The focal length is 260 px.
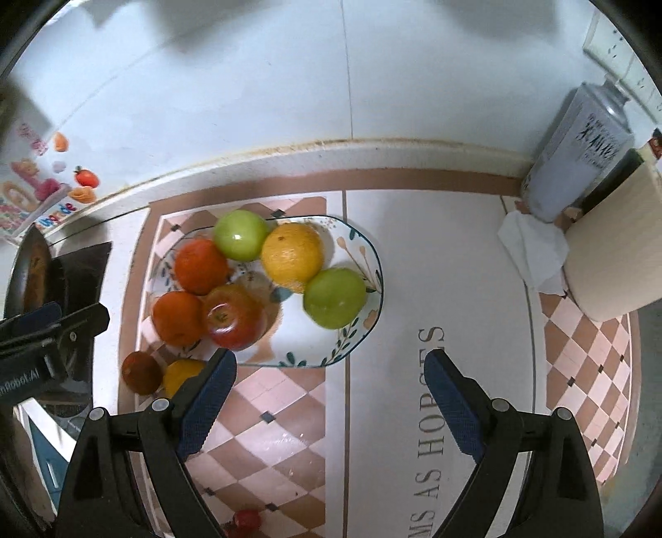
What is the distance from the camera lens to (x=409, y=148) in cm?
28.3

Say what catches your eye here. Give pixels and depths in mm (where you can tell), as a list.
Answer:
- grey canister (579, 153)
- beige container (617, 248)
- small red fruit (247, 519)
- leaf-patterned plate (364, 248): 259 mm

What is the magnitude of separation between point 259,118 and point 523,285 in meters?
0.377

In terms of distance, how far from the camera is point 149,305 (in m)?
0.294

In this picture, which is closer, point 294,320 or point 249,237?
point 249,237

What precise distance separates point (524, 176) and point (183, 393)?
46.8 centimetres

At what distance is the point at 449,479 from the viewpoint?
0.196 metres

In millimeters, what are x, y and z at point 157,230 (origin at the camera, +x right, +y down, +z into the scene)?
(-274, -80, 333)

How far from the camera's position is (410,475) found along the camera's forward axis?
205 mm

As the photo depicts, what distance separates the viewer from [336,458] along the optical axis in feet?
0.722

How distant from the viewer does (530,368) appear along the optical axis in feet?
0.730

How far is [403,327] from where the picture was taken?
257 millimetres

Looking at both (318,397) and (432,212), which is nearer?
(318,397)

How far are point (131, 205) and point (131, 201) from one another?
0.012 m

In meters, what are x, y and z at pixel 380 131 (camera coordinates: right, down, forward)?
(0.061, -0.183, 0.272)

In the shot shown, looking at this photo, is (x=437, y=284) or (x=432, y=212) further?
(x=432, y=212)

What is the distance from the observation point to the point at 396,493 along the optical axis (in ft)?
0.652

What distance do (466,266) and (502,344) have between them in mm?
101
